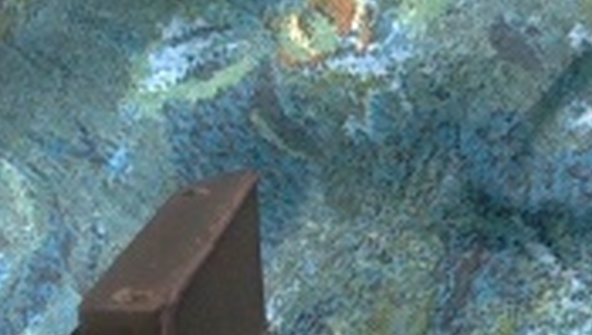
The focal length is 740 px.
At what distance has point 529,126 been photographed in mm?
105

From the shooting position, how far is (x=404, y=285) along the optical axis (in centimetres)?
10.3

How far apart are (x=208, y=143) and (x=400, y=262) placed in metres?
0.038

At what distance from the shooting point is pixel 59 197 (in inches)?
5.00

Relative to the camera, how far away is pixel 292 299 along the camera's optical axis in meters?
0.106

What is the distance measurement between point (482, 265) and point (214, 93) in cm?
5.3

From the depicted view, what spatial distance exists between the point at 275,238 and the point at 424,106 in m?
0.030

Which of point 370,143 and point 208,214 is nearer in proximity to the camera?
point 208,214

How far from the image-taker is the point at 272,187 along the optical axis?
0.118 meters

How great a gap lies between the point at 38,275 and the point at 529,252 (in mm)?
73

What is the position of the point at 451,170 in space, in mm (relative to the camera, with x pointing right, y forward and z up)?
(24, 109, -1)

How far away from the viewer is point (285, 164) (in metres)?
0.118

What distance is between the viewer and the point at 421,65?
11.1 cm

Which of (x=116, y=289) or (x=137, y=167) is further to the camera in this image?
(x=137, y=167)

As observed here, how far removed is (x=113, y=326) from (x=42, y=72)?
0.080 metres

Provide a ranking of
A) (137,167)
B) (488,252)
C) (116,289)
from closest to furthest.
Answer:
(116,289), (488,252), (137,167)

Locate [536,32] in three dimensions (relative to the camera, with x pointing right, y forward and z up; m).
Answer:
(0.037, 0.109, 0.021)

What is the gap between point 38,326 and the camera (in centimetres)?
11.1

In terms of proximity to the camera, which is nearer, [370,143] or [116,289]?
[116,289]

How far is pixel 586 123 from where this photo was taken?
0.341 feet

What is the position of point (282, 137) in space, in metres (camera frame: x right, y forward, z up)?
(-0.002, 0.119, 0.005)

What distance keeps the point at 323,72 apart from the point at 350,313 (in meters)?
0.038

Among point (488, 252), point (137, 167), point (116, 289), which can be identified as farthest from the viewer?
point (137, 167)
